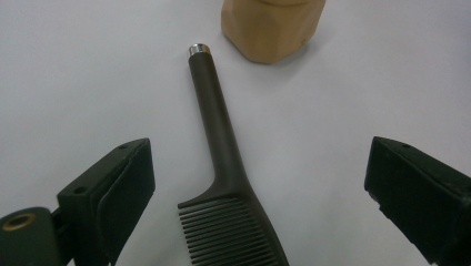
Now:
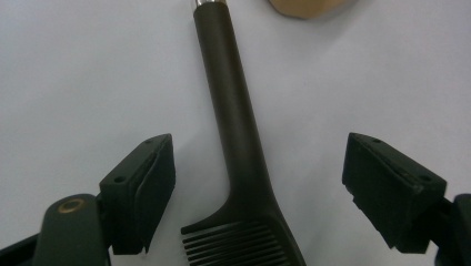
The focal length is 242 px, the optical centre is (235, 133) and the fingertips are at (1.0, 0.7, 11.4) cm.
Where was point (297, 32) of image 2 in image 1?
[263, 73]
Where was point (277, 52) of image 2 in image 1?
[248, 86]
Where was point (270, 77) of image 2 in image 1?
[244, 102]
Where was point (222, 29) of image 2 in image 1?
[208, 68]
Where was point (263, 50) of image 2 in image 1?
[238, 84]
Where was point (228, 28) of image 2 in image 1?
[212, 68]
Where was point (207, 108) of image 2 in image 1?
[197, 123]
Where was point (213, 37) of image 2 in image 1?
[202, 73]
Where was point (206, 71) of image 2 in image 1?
[196, 97]
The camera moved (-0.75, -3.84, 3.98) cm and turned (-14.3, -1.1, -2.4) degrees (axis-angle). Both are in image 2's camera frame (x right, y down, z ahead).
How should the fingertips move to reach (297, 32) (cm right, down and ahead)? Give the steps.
Same point in image 1: (263, 73)
Lens distortion: small
With the camera's turn undone = (263, 73) rotated by (14.3, 1.1, 2.4) degrees = (275, 4)
Shift in y = 4 - 32 = -28 px
Pixels from centre = 4 - 133 = -129 px
Depth = (focal length * move down - pixels from centre * move ahead) / shift = (242 * (-3.84) - (-129) * 3.98) / (-28) = (-929.28 - (-513.42)) / (-28) = -415.86 / (-28) = 14.9 cm
Right of the camera = (x - centre x) * depth / focal length = (297 - 235) * 14.9 / 242 = 3.8 cm
Down from the camera = (y - centre y) * depth / focal length = (32 - 133) * 14.9 / 242 = -6.2 cm
From the fingertips = (right, down, depth) - fingertips = (3.8, -6.2, 14.9) - (1.0, 0.7, 11.4) = (2.8, -6.9, 3.5) cm
Would the fingertips close on that exact spot? no
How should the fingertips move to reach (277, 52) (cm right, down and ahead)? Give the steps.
Same point in image 1: (248, 86)
Lens distortion: small
With the camera's turn undone = (248, 86) rotated by (14.3, 1.1, 2.4) degrees = (257, 19)
Shift in y = 19 - 52 = -33 px
Pixels from centre = 19 - 133 = -114 px
Depth = (focal length * move down - pixels from centre * move ahead) / shift = (242 * (-3.84) - (-114) * 3.98) / (-33) = (-929.28 - (-453.72)) / (-33) = -475.56 / (-33) = 14.4 cm
Right of the camera = (x - centre x) * depth / focal length = (277 - 235) * 14.4 / 242 = 2.5 cm
Down from the camera = (y - centre y) * depth / focal length = (52 - 133) * 14.4 / 242 = -4.8 cm
From the fingertips = (right, down, depth) - fingertips = (2.5, -4.8, 14.4) - (1.0, 0.7, 11.4) = (1.5, -5.5, 3.0) cm
Would the fingertips close on that exact spot? no
